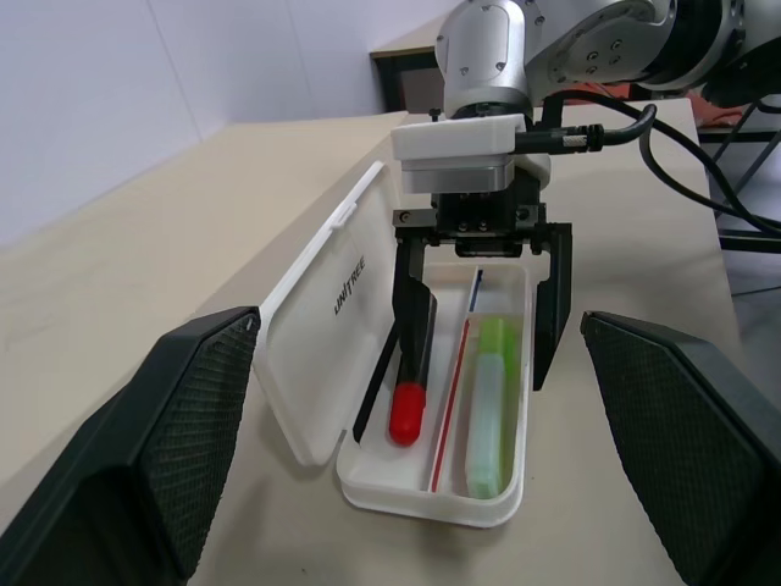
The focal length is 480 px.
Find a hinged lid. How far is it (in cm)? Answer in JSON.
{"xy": [326, 318], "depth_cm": 23.3}
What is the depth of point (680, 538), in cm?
7.0
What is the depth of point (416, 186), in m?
0.201
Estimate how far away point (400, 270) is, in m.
0.256
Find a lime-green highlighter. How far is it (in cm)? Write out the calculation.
Location: (486, 415)
Edge pixels: (471, 407), (503, 409)
Size in the image = √((503 − 471)² + (409 − 407)²) = 32 px
True size ≈ 1.6 cm
Depth = focal length × true size ÷ size in the image = 480 × 1.6 ÷ 32 = 24.0 cm
